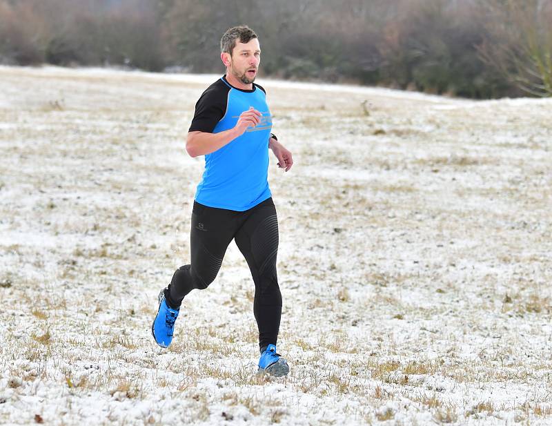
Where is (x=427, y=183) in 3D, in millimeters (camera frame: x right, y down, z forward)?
(3378, -662, 29344)

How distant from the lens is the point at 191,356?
10.5m

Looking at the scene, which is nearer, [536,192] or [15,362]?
[15,362]

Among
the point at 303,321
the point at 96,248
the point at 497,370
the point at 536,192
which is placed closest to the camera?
the point at 497,370

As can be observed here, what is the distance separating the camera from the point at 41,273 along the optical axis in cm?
1759

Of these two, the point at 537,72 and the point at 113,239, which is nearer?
the point at 113,239

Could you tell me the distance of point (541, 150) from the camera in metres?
33.7

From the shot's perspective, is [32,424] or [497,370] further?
[497,370]

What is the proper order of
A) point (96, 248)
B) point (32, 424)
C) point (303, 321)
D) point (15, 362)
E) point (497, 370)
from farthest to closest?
point (96, 248) > point (303, 321) > point (497, 370) > point (15, 362) > point (32, 424)

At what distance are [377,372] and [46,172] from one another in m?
20.0

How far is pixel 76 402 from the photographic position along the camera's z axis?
732cm

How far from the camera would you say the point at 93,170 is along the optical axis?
3036cm

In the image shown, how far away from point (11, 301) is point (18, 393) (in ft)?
24.3

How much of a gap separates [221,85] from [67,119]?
34473mm

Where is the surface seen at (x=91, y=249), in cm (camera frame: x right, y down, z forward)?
(-283, 56, 2017)

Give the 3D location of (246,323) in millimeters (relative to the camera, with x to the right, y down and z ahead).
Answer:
(-325, 1222, 14562)

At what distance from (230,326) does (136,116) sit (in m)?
31.8

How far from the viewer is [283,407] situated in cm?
767

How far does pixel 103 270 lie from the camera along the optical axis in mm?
18266

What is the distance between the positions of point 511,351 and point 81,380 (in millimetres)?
6090

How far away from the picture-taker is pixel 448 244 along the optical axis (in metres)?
21.7

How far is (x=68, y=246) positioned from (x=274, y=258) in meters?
11.1

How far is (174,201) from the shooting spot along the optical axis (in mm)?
26250
